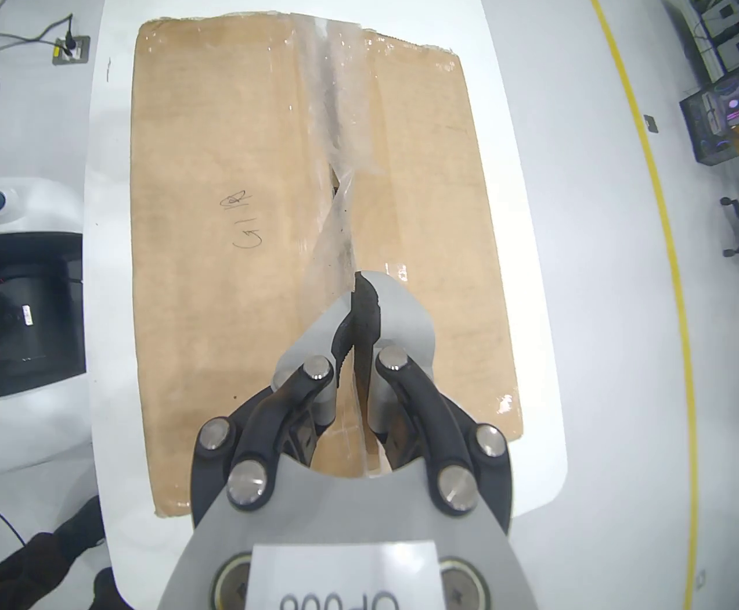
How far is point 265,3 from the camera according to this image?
338 millimetres

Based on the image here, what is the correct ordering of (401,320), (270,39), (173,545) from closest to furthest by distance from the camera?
(401,320)
(270,39)
(173,545)

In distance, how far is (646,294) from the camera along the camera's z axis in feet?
4.759

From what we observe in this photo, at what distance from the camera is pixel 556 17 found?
1407mm

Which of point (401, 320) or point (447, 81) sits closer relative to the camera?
point (401, 320)

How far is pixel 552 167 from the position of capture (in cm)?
129.7

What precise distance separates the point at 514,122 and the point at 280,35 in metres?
1.453

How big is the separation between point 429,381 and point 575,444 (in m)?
1.608

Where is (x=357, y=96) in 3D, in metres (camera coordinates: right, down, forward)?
(-0.010, -0.149, 0.189)

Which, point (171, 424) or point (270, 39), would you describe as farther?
point (270, 39)

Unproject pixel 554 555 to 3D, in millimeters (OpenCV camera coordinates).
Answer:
(833, 1125, 1198)

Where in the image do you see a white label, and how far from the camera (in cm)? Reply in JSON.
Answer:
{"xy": [346, 569], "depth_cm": 4.8}

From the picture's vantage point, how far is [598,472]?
1292mm

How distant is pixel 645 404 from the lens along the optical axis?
4.623 feet

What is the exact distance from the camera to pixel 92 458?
0.725 meters

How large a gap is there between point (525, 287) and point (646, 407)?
5.480ft

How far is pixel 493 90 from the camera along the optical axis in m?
0.433

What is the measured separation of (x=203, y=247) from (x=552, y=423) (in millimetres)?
503
